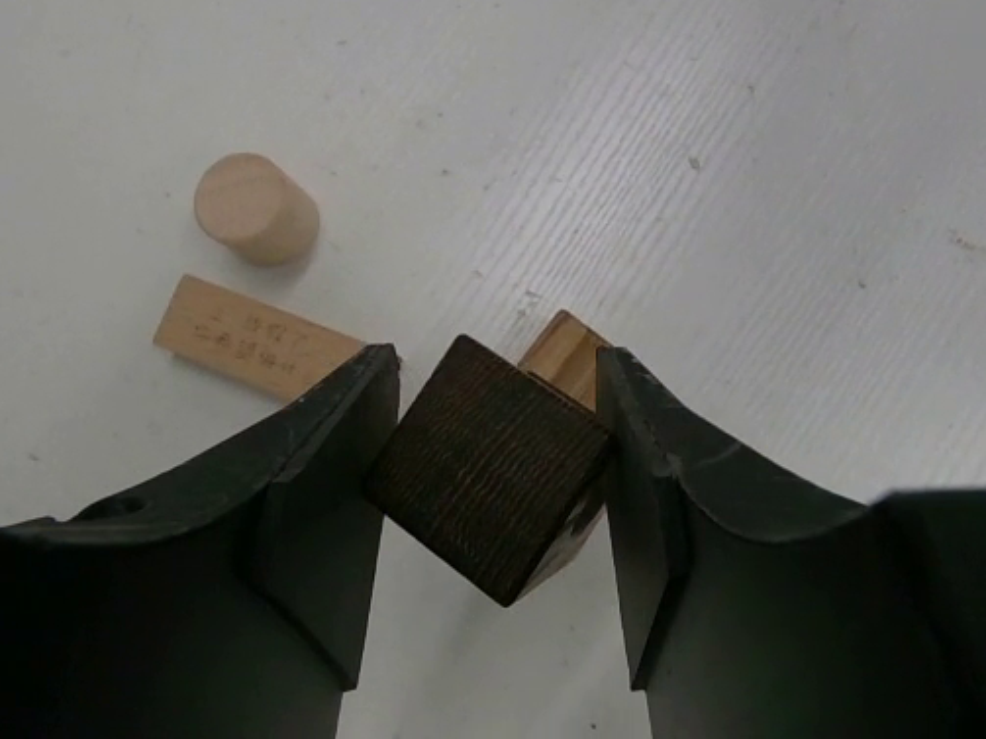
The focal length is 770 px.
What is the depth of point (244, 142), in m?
0.267
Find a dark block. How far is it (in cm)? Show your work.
Pixel: (489, 469)
Endpoints: (441, 557), (553, 389)
Apparent size = sqrt((553 - 441)**2 + (557 - 389)**2) = 202 px
Real size ~ 3.0 cm
Distance = focal length * real size / apparent size = 770 * 3.0 / 202 = 11.4 cm
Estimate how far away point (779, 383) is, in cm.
23.1
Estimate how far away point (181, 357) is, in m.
0.252
